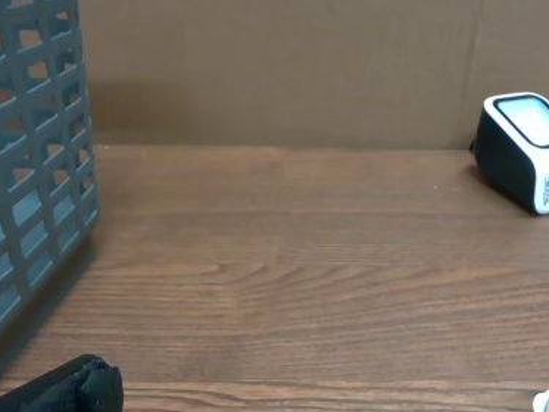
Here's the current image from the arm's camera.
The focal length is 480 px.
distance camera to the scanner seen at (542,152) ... 43.3 cm
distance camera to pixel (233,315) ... 35.4 cm
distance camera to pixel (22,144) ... 30.3 cm
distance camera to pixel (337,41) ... 56.1 cm
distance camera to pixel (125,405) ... 29.3 cm
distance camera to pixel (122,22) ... 58.8 cm
